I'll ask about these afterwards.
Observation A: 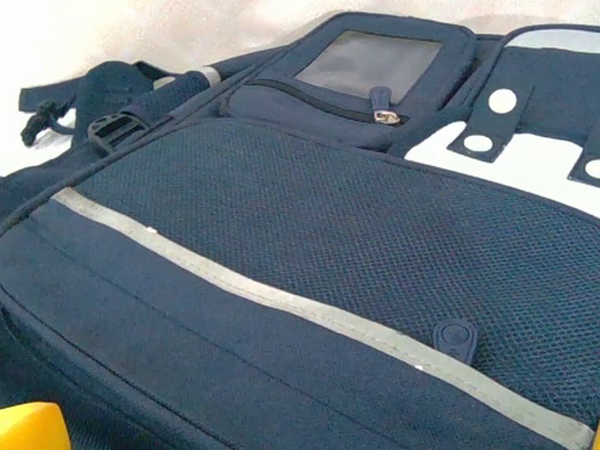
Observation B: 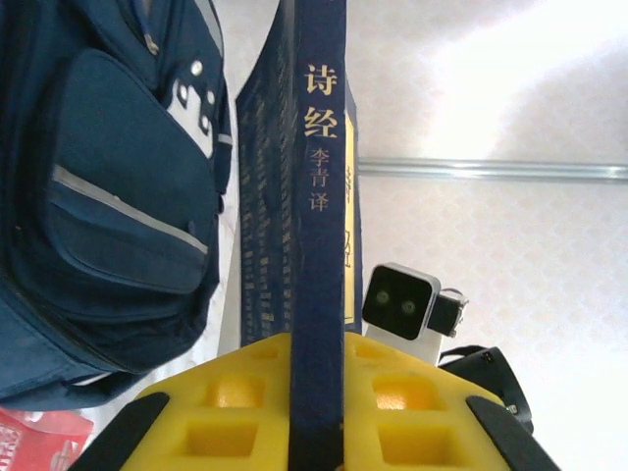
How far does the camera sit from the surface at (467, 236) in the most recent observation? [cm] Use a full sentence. The picture puts the surface at (467, 236) in the most recent observation at a depth of 87.8 cm.
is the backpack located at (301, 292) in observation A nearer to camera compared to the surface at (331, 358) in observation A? no
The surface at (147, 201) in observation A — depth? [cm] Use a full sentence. The range from the camera to the surface at (147, 201) in observation A is 24.1 cm.
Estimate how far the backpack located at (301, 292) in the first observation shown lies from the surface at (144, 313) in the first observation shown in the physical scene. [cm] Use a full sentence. The backpack located at (301, 292) in the first observation shown lies at a distance from the surface at (144, 313) in the first observation shown of about 5.4 cm.
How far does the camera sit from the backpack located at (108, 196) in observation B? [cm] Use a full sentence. The depth at the backpack located at (108, 196) in observation B is 27.2 cm.
